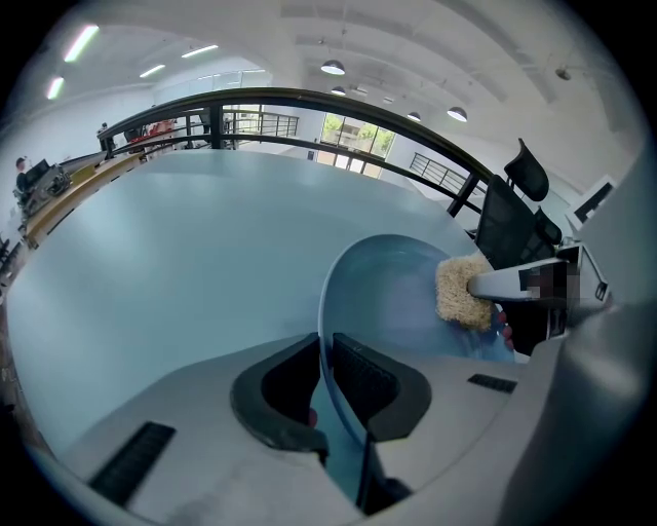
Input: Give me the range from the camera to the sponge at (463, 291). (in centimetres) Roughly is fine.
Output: Roughly 14 centimetres
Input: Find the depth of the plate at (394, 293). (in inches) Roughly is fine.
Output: Roughly 6 inches
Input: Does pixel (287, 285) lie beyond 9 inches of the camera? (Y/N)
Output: N
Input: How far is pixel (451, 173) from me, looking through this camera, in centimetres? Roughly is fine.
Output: Roughly 371 centimetres
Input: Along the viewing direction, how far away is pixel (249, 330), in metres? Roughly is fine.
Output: Roughly 0.11 metres
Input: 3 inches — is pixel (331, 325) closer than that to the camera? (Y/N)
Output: N
